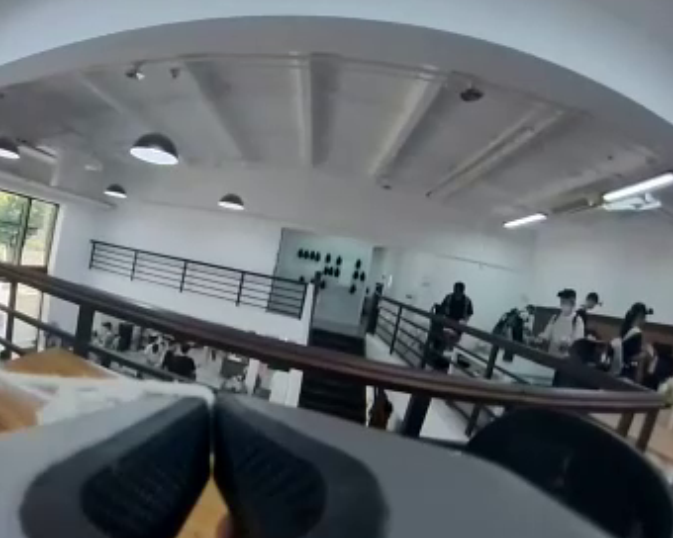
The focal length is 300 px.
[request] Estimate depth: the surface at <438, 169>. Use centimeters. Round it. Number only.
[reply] 572
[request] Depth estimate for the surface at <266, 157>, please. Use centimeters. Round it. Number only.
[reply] 598
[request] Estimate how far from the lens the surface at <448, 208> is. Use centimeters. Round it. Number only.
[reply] 686
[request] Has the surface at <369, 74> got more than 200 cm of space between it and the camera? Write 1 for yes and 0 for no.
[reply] 1
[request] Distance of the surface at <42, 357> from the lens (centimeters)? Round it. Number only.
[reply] 65
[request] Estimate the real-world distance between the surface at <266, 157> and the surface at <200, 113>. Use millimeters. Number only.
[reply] 2048
